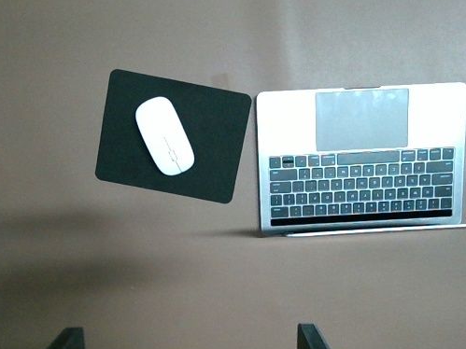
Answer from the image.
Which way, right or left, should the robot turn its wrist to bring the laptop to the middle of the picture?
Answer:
right
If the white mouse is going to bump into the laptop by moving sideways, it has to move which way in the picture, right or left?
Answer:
right
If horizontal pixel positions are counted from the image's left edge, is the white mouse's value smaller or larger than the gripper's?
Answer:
smaller
